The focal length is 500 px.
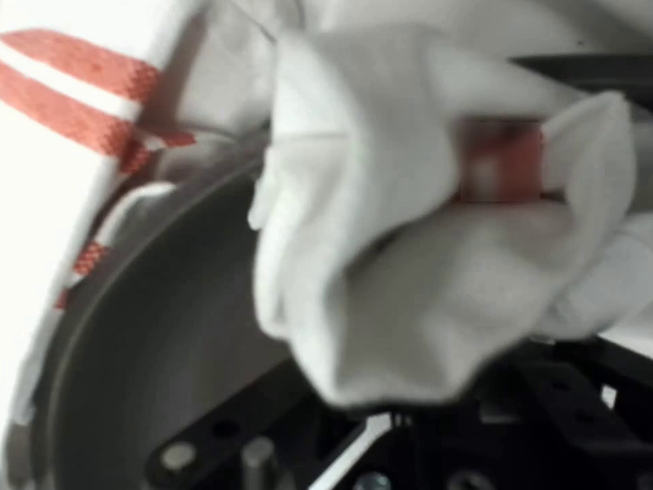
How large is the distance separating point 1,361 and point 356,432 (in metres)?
0.126

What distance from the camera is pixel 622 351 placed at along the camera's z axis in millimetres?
118

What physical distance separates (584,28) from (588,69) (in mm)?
15

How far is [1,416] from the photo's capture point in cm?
17.4

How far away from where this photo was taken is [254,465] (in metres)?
0.084

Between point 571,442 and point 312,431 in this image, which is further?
point 312,431

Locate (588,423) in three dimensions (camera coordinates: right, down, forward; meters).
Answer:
(0.046, 0.031, 0.087)

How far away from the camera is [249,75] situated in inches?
6.03

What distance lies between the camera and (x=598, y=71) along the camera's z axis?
0.128m

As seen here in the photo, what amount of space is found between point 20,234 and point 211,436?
0.112m

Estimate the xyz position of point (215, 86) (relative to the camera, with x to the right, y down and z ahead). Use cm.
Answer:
(-3.4, -4.9, 15.5)

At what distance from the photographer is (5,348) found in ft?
0.552

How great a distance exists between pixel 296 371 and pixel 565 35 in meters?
0.115

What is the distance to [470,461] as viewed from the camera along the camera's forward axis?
7.5cm

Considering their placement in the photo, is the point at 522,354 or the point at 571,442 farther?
the point at 522,354

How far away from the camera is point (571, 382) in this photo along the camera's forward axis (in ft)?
0.324

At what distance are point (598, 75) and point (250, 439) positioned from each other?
12.1cm

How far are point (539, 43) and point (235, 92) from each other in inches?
3.50

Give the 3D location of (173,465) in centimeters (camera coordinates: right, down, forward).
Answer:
(-2.5, 3.6, 8.1)

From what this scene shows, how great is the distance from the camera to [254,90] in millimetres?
155
